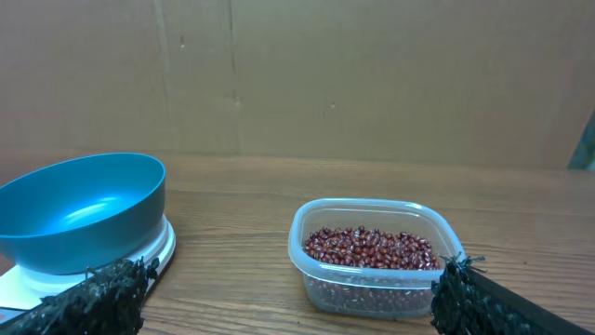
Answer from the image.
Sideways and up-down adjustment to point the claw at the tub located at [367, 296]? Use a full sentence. Along its own axes, the gripper should go toward the tub located at [367, 296] by 6.3 cm to the right and 14.2 cm down.
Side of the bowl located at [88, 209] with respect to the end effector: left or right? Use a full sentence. With the gripper as reference, the bowl located at [88, 209] sits to the left.
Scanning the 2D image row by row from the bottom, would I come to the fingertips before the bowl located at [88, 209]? Yes.
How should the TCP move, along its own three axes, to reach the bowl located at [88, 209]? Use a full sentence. You'd move 26.2 cm to the left, 13.6 cm down and 24.7 cm forward.
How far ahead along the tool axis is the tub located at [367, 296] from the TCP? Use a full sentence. The along-axis distance from the fingertips to the tub located at [367, 296] works out to 12.1 cm.
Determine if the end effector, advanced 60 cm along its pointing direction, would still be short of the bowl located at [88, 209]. no
